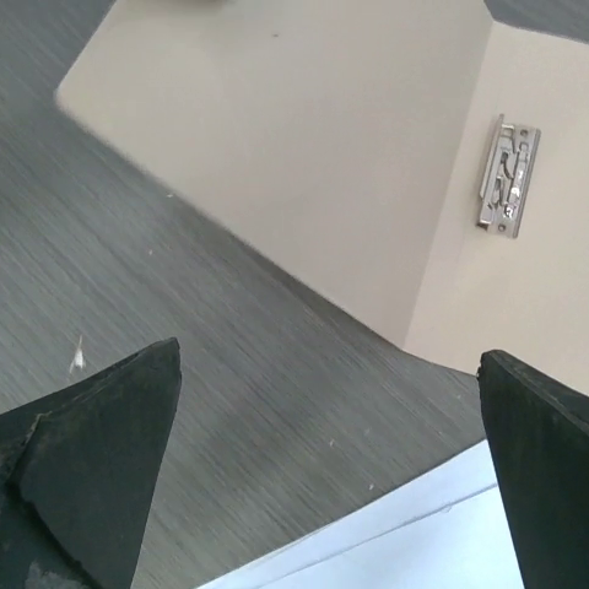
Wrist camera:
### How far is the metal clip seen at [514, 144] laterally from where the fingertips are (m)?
Right by 0.140 m

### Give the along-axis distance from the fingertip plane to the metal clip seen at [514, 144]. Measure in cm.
26.8 cm

